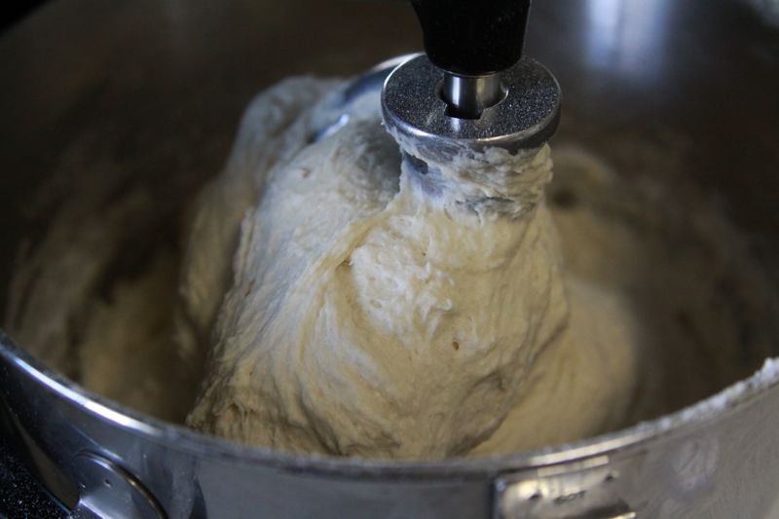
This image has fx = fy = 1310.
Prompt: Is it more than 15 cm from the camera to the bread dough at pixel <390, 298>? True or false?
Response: True

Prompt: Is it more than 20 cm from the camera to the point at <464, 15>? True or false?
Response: True

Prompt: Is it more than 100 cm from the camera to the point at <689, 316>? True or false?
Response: False

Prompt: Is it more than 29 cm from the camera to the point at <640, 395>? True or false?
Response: True

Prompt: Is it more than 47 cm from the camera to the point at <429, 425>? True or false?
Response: False

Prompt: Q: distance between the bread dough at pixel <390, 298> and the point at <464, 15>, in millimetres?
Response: 80 mm

